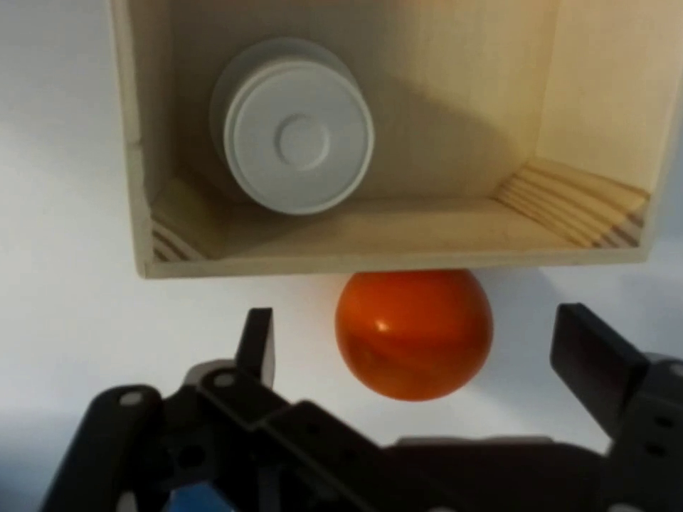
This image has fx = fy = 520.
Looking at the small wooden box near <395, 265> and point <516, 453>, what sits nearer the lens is point <516, 453>.
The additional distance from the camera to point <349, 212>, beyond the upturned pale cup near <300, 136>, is 46 millimetres.
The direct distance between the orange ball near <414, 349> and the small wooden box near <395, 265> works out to 34 millimetres.
